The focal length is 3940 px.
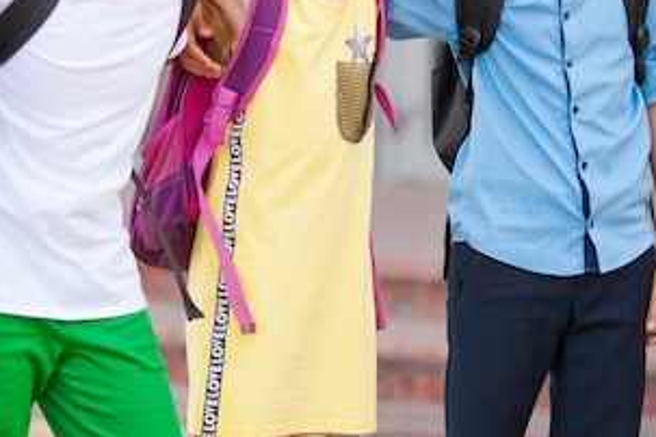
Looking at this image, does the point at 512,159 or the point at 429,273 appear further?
the point at 429,273

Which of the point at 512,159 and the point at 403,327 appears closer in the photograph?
the point at 512,159

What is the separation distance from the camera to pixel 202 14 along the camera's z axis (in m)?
7.07

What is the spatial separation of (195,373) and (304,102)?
521 millimetres

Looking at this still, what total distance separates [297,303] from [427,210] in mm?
8035

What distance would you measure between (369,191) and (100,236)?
2.41 ft

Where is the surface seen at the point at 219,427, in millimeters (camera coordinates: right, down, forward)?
(-189, 365, 6895)

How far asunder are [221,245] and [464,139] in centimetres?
63

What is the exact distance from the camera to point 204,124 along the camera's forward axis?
23.0 ft

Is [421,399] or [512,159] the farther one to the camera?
[421,399]

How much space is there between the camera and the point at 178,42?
685 cm

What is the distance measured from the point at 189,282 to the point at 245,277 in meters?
0.23

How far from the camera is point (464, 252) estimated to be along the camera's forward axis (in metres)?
7.22

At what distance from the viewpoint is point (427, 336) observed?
12316mm

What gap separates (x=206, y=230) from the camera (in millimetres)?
6974

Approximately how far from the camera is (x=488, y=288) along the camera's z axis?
710 centimetres

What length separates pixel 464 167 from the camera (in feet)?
23.7

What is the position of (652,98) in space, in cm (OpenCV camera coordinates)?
(60, -22, 725)

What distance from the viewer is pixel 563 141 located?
7.08 m

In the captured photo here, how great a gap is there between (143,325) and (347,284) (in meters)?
0.44

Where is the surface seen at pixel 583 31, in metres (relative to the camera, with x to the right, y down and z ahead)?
(0.46, -0.34, 7.07)
